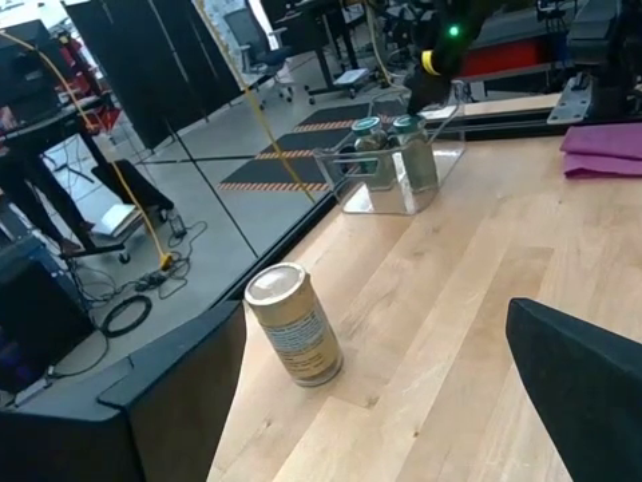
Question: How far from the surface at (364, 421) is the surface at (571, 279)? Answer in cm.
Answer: Approximately 24.8 centimetres.

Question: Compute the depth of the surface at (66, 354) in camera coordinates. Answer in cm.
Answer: Approximately 240.3 centimetres.

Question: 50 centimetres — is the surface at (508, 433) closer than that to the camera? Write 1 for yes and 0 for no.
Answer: 1

